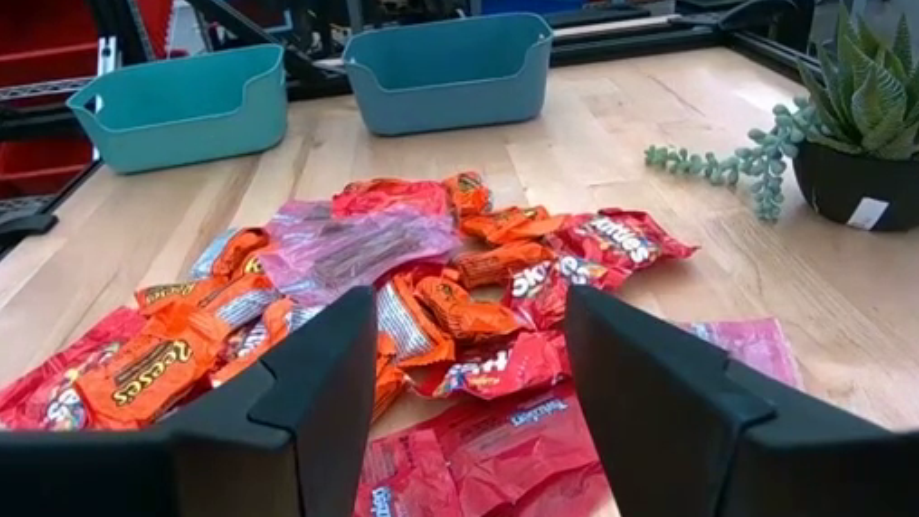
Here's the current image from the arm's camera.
Would shifting the candy at pixel [37, 402] a little to the right in the picture bring it closer to the orange wrapper at pixel [478, 320] there?
Answer: yes
If each half of the frame held a separate inventory, which half's inventory, left or right, would contain the candy at pixel [37, 402]?
Answer: left
If you rotated the image a full 360 degrees, which side of the pink wrapper at pixel [333, 253] would the orange wrapper at pixel [478, 320] be on, right or left?
Answer: right
